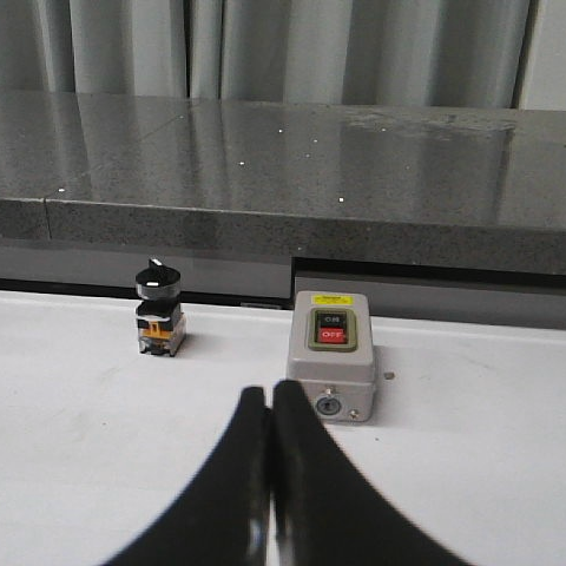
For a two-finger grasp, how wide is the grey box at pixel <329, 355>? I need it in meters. I'd say 0.058 m.
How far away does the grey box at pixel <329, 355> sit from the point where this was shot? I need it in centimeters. I'd estimate 38.3 cm.
